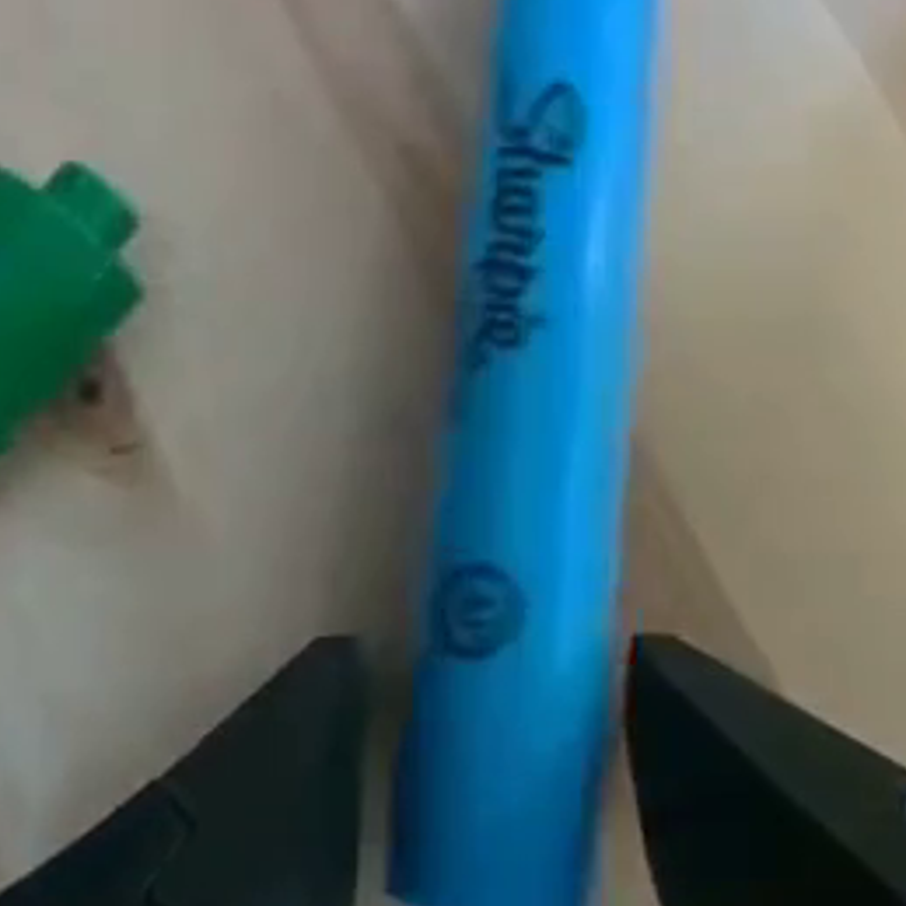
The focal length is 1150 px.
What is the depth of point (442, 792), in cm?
9.4
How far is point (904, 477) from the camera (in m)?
0.12
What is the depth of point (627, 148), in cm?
10.3
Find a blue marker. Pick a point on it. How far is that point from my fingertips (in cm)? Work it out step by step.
Where the fingertips would meet: pixel (517, 696), depth: about 10.9 cm
Blue marker: pixel (515, 480), depth: about 9.7 cm
Ahead = object depth - fingertip depth = 9.7 - 10.9 = -1.2 cm
Right of the fingertips: about -0.1 cm
Down from the fingertips: about -2.0 cm
Distance = sqrt(ahead^2 + right^2 + down^2) = sqrt((-1.2)^2 + (-0.1)^2 + (-2.0)^2) = 2.3 cm
